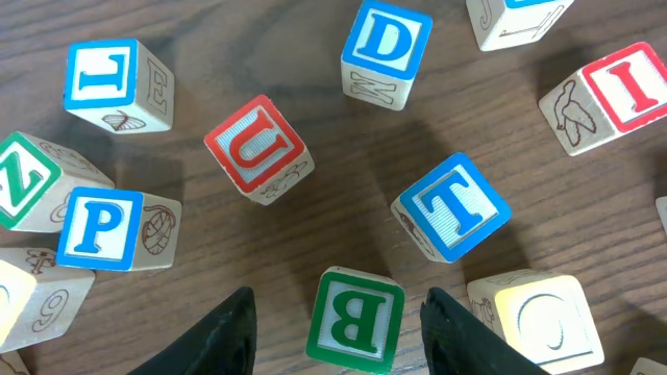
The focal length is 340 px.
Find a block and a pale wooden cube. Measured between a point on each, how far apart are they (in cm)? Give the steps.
Block: pixel (386, 46), depth ≈ 13.1 cm
Pale wooden cube: pixel (45, 288), depth ≈ 12.6 cm
Gap across the image ≈ 15.9 cm
Depth gap = 13.1 − 12.6 = 0.5 cm
Distance = √(gap across the image² + depth gap²) = √(15.9² + 0.5²) = 15.9 cm
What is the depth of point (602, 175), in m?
0.145
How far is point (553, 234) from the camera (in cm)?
14.2
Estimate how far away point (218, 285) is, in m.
0.145
